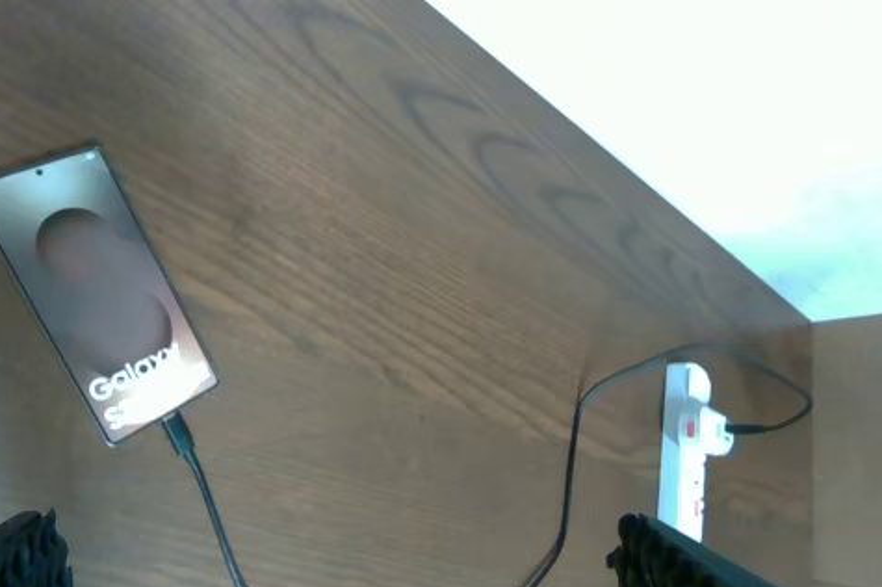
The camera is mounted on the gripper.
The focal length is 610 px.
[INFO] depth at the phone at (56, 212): 13.5 inches
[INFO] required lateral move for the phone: left
